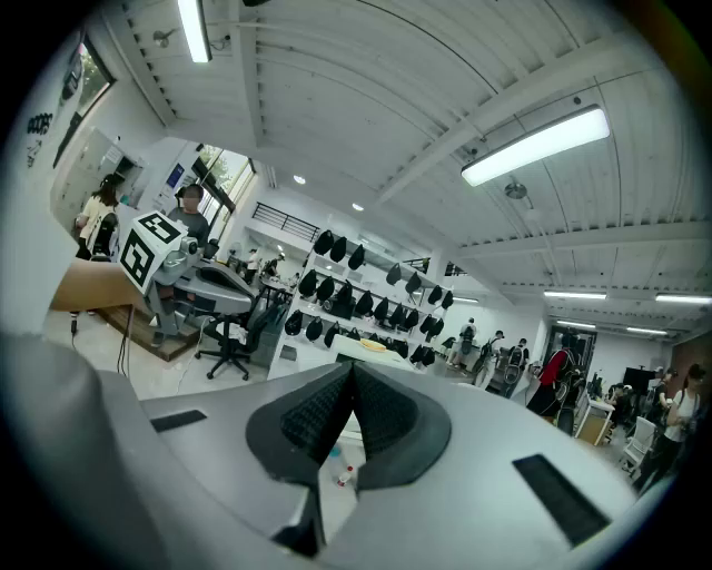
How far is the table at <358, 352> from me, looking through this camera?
0.80 m.
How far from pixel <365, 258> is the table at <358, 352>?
1.70 m.
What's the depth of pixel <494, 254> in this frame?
2.37 m.
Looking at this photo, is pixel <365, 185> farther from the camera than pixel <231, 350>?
Yes.
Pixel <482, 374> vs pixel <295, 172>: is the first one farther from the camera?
Yes.
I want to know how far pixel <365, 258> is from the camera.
2.36 m.
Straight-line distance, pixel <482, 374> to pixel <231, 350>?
5.42 m.
